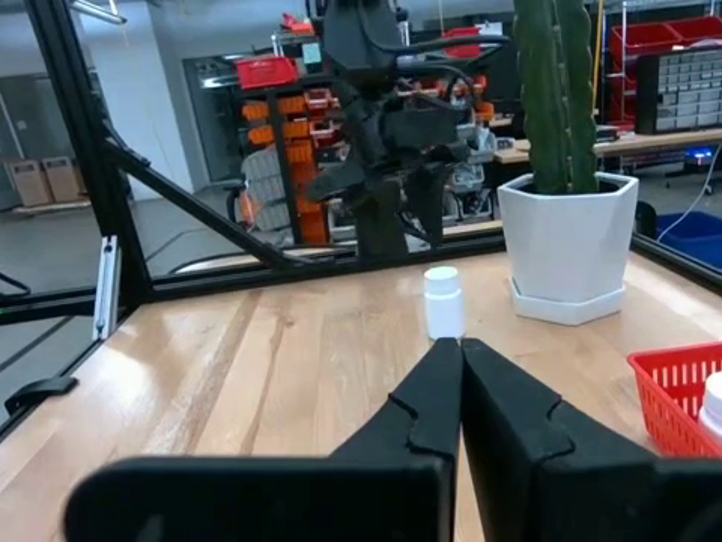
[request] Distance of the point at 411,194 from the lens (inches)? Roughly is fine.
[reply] 20 in from the camera.
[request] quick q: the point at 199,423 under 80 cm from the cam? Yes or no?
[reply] Yes
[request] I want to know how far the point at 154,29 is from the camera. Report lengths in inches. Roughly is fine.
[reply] Around 182 in.
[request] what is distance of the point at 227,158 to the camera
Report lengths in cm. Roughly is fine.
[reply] 489 cm, roughly.
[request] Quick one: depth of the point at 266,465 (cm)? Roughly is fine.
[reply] That's 3 cm.
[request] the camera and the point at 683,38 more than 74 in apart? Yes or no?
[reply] Yes
